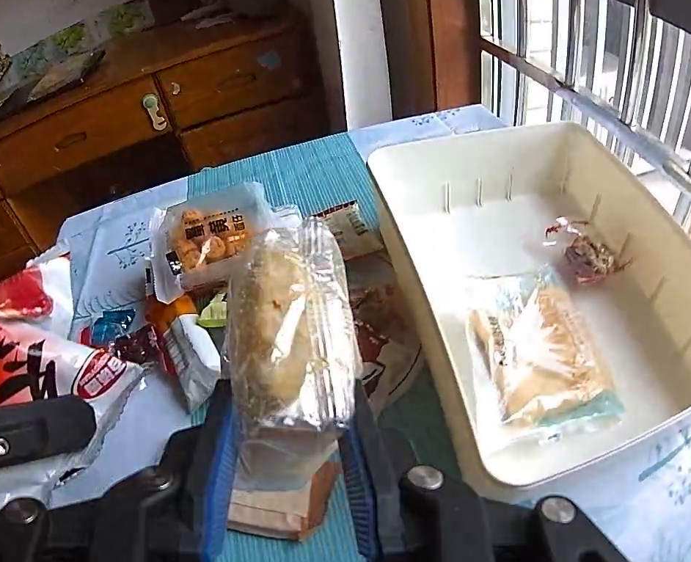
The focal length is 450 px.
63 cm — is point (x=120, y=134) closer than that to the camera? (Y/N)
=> N
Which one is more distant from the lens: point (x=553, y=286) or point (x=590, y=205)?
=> point (x=590, y=205)
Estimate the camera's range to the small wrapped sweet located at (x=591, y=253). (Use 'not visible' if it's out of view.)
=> 36 cm
